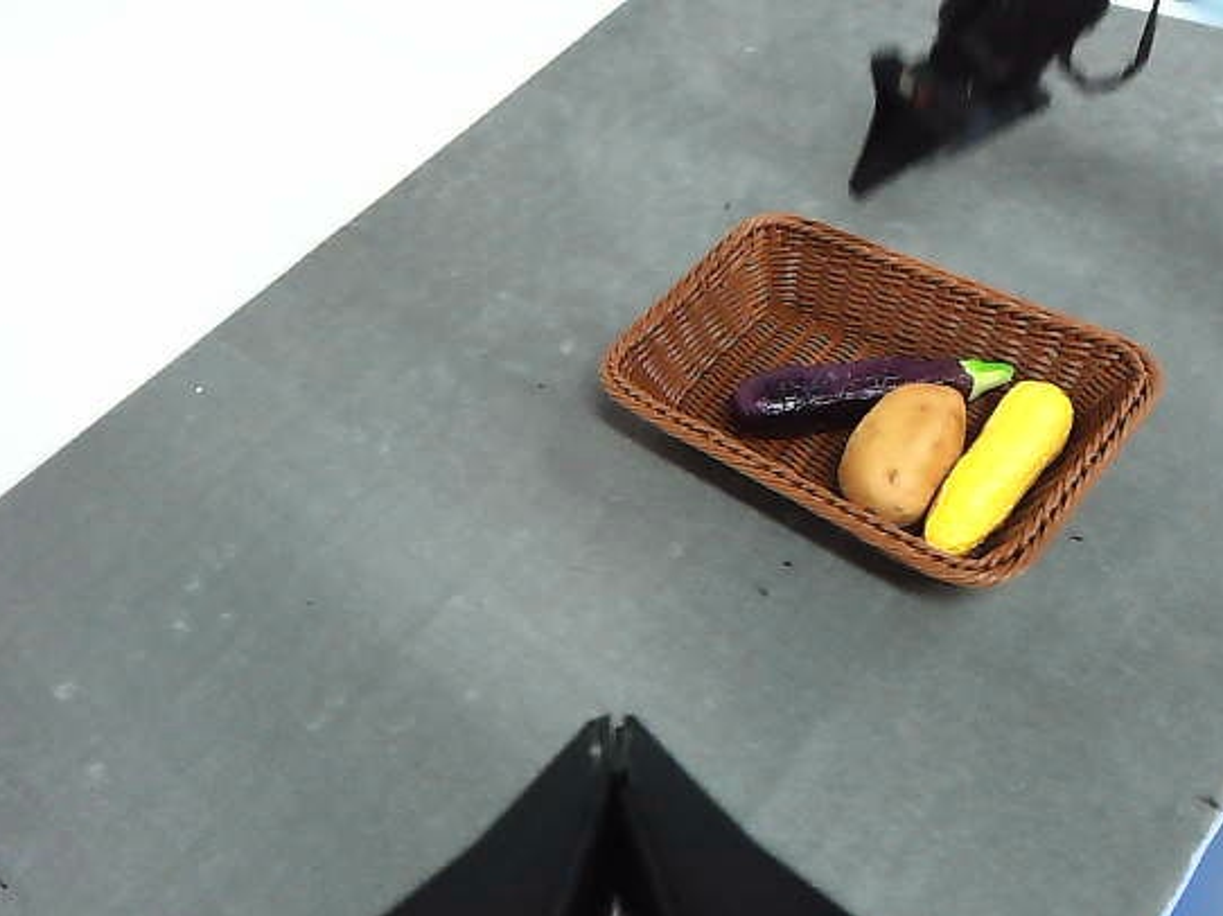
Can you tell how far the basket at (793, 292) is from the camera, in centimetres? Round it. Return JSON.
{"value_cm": 73}
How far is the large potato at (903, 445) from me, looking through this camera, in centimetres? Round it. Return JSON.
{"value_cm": 57}
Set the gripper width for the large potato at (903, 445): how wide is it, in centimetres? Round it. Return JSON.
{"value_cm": 5}
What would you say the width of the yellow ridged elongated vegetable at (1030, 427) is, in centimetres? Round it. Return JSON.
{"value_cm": 4}
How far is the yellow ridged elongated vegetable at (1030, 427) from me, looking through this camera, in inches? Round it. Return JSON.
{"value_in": 22}
